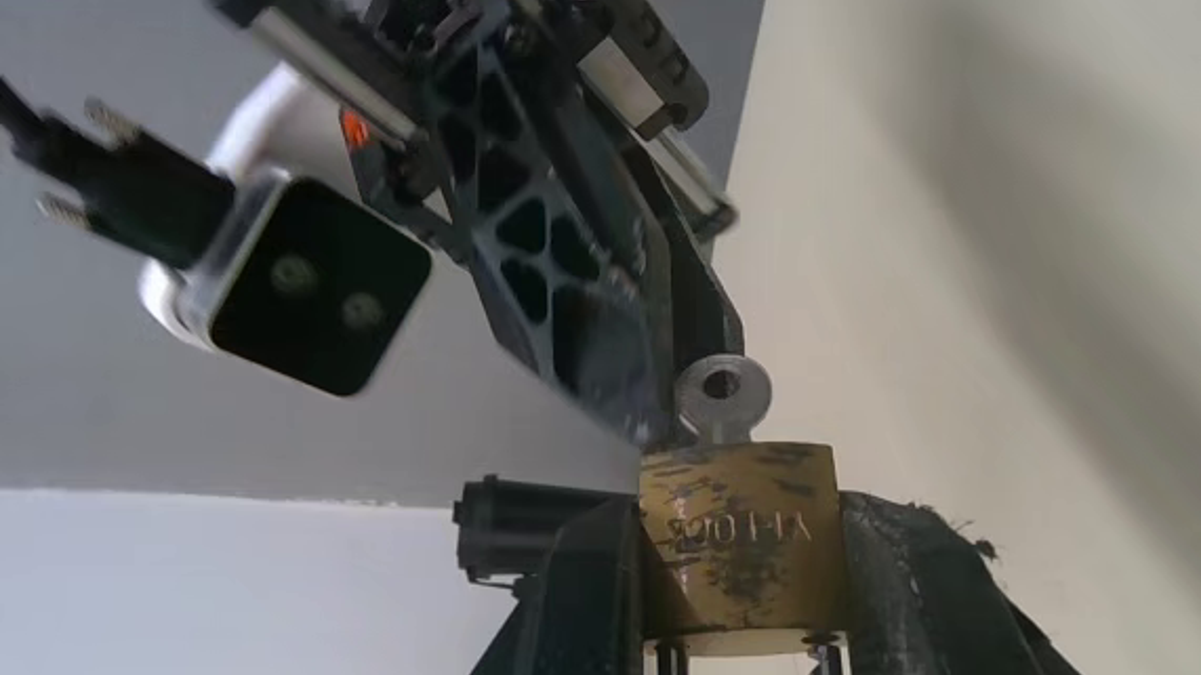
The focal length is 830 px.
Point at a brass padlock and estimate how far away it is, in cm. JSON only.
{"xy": [741, 516], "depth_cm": 9.3}
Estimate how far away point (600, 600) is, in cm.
7.4
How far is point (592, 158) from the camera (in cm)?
10.8
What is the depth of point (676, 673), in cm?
9.3
